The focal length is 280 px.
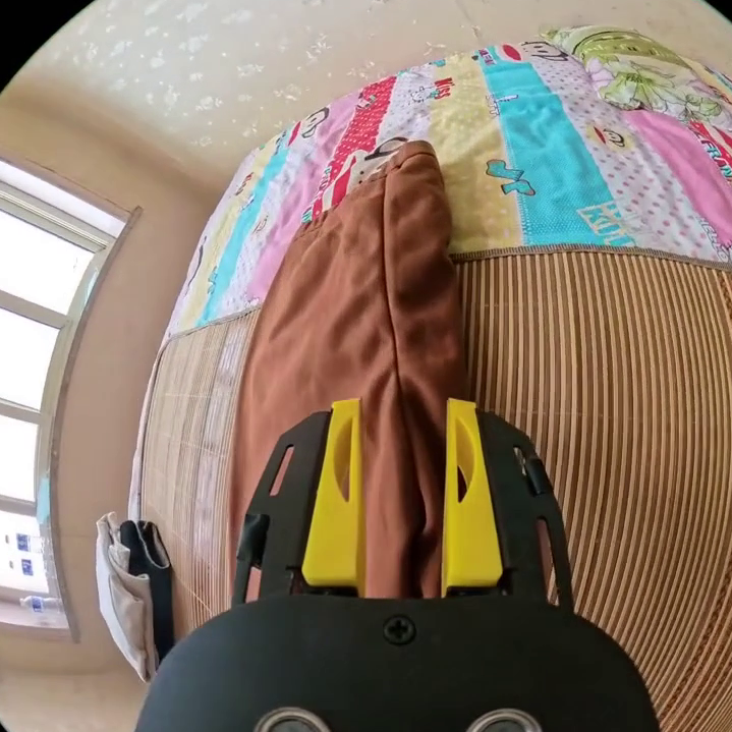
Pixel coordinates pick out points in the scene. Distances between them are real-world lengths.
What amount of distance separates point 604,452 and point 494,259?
173 millimetres

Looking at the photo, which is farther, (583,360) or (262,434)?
(262,434)

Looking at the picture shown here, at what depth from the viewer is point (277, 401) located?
0.955ft

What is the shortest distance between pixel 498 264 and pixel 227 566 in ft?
1.574

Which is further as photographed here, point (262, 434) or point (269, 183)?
point (269, 183)

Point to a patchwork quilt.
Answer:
(563, 145)

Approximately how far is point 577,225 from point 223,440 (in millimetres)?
490

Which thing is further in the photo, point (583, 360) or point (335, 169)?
point (335, 169)

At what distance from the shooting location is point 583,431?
0.143 metres

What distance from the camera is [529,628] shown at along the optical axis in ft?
0.105

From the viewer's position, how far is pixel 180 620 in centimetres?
35.8

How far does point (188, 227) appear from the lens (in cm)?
107.6

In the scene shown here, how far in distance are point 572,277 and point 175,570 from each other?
0.746 metres

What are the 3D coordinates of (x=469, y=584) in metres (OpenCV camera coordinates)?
(0.024, 0.051, 0.050)

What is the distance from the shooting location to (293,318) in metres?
0.318

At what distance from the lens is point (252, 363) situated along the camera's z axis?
35.4 cm

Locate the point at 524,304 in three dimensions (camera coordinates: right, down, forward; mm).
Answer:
(119, -50, 193)

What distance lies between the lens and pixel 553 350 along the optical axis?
17.2 centimetres
